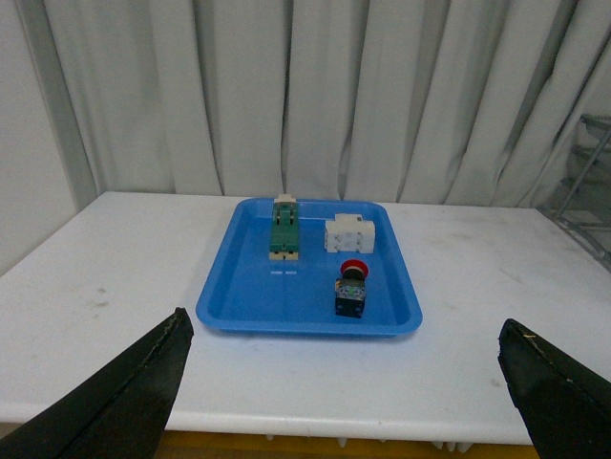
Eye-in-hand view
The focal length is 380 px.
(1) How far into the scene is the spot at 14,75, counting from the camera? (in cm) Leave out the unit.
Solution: 55.0
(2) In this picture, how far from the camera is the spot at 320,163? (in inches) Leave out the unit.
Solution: 28.1
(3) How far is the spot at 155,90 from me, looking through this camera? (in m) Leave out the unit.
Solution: 0.658
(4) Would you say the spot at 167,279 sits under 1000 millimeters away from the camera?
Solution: Yes.
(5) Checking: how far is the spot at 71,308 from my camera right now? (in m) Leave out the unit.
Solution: 0.484
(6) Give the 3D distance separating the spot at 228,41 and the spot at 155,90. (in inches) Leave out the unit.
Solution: 6.4
